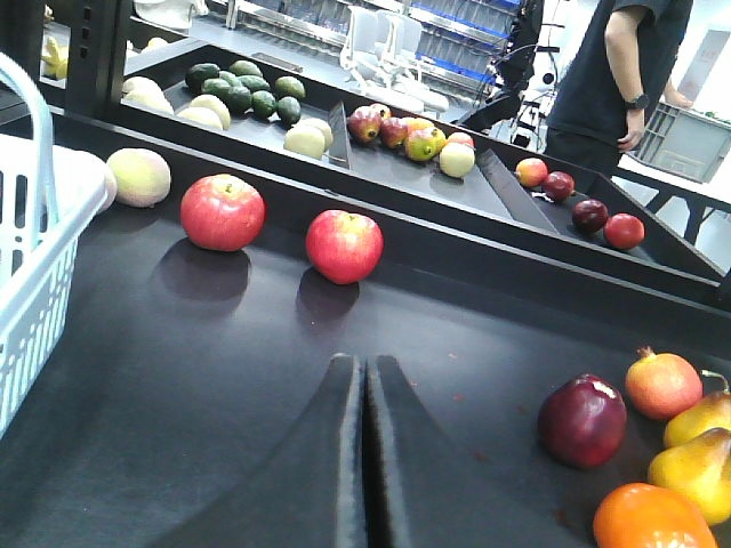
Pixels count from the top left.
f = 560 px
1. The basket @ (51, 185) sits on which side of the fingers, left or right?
left
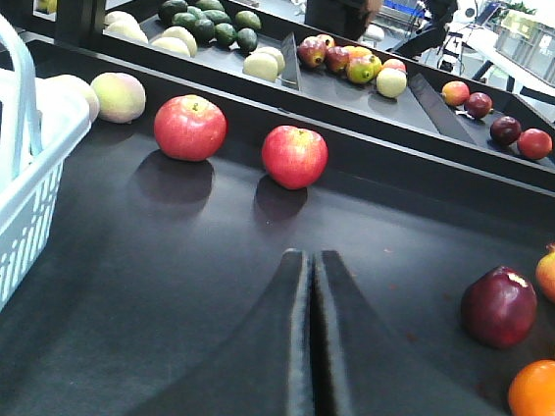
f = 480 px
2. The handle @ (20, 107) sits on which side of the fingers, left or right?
left
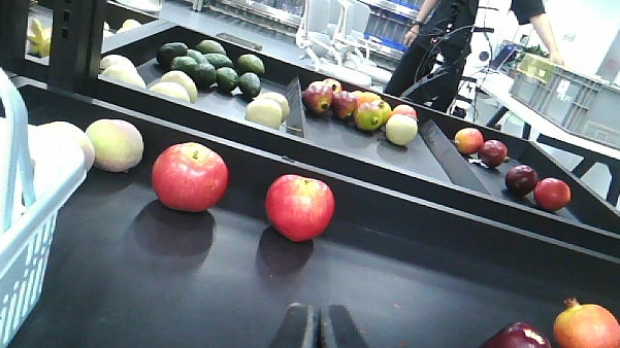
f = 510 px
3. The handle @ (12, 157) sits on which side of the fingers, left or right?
left
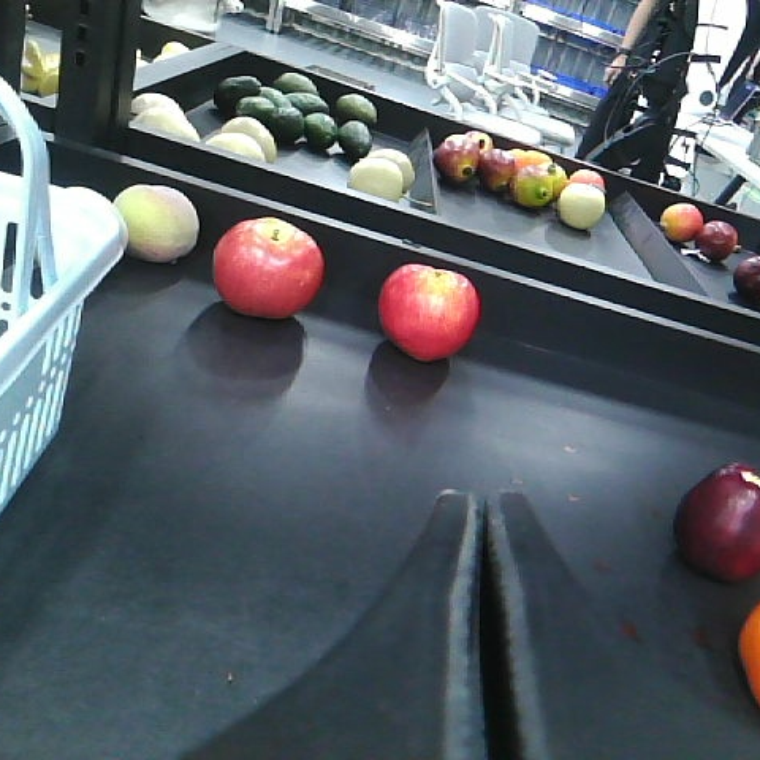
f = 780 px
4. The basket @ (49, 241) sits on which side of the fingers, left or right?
left
